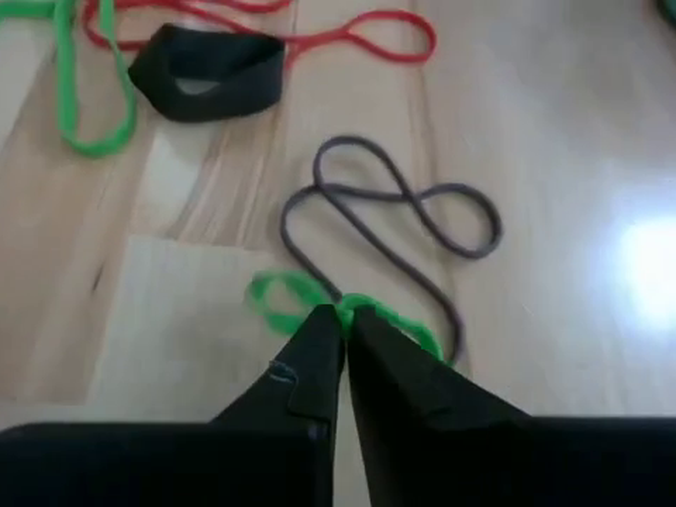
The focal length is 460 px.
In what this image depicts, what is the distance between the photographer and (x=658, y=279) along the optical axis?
0.567 feet

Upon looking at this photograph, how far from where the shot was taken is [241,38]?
0.520 ft

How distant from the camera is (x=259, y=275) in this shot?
0.440 ft

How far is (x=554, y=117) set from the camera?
0.666ft

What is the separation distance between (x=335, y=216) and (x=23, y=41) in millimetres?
127

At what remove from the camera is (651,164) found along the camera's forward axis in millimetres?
204

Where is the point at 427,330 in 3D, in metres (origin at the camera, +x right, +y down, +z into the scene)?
(0.026, 0.023, 0.140)

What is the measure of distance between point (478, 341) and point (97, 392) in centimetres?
10.7

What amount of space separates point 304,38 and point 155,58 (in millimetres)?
67

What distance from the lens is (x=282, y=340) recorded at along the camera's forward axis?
0.127 meters

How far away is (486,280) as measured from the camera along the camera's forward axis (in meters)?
0.154

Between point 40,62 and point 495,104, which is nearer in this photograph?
point 40,62

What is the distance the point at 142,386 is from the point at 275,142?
90 millimetres

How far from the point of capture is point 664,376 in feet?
0.504

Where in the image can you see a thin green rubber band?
(279, 297)

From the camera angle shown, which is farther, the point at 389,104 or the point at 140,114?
the point at 389,104

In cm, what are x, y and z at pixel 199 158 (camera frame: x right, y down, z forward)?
(-4.6, -3.1, 14.8)

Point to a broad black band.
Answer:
[207,73]

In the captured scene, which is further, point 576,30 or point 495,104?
point 576,30

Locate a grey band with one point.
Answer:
[380, 247]
